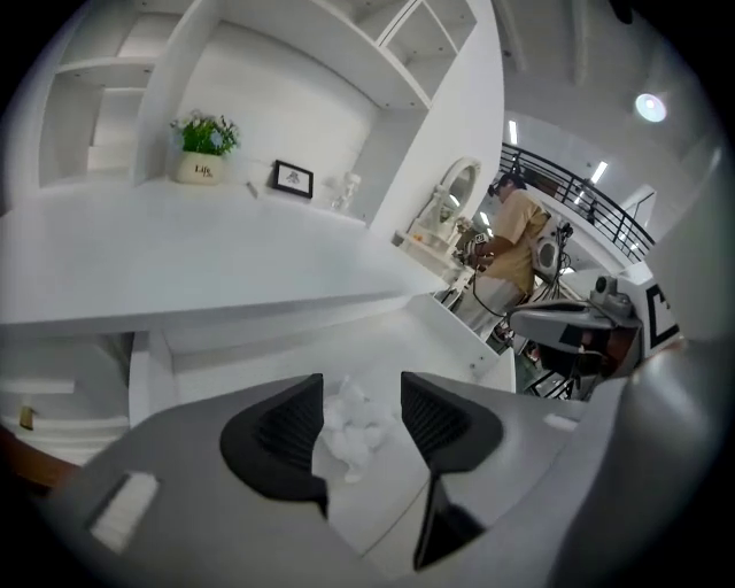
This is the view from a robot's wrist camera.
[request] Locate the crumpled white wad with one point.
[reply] x=347, y=424
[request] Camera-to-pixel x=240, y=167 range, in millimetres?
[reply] 415
